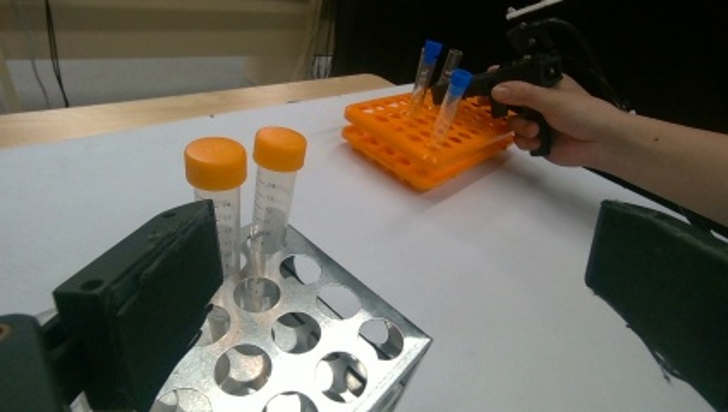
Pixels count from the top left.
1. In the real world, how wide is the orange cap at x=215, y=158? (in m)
~0.020 metres.
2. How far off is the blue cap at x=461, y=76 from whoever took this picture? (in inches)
~12.2 inches.
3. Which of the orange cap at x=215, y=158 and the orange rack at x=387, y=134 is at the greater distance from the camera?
The orange rack.
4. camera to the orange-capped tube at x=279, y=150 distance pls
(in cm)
~14.5 centimetres.
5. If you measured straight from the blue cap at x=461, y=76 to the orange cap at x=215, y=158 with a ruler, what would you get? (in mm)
~244 millimetres.
